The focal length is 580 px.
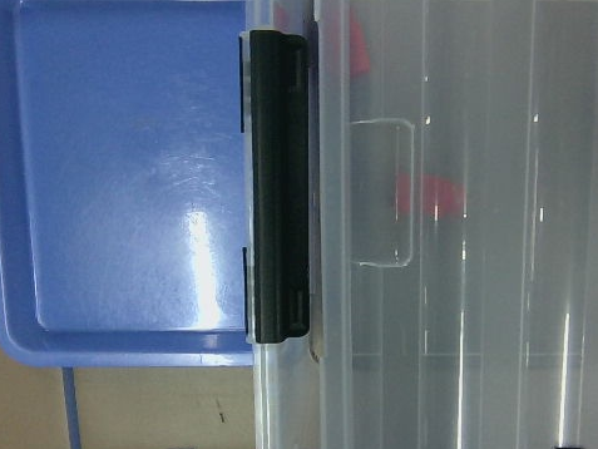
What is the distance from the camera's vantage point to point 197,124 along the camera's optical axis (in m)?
0.502

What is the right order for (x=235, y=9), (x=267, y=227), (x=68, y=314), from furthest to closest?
1. (x=68, y=314)
2. (x=235, y=9)
3. (x=267, y=227)

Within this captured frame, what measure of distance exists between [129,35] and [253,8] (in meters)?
0.207

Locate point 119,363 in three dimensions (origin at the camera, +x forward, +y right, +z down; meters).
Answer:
(0.508, -0.154, 0.120)

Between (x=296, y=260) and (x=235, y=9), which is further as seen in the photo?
(x=235, y=9)

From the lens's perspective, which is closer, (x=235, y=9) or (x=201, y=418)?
(x=235, y=9)

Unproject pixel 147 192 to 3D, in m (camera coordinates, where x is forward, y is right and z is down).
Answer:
(0.510, -0.130, -0.027)

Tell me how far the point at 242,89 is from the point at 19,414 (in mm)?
394

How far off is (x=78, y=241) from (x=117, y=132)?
0.332ft

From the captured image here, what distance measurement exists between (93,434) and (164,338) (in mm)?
119

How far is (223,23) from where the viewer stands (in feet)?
1.612

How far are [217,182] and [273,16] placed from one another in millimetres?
203

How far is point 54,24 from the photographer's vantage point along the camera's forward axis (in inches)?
19.61

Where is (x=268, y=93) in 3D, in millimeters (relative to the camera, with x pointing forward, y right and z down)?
(327, -17, -73)

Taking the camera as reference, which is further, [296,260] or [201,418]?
[201,418]

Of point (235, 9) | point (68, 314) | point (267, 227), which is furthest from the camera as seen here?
point (68, 314)

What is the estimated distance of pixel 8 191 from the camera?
50.1 centimetres

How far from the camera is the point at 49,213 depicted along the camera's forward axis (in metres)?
0.516

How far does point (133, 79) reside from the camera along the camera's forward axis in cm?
50.0

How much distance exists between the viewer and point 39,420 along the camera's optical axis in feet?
1.779

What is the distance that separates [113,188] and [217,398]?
208 millimetres

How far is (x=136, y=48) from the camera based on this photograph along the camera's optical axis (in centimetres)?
49.7

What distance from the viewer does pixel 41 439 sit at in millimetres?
545
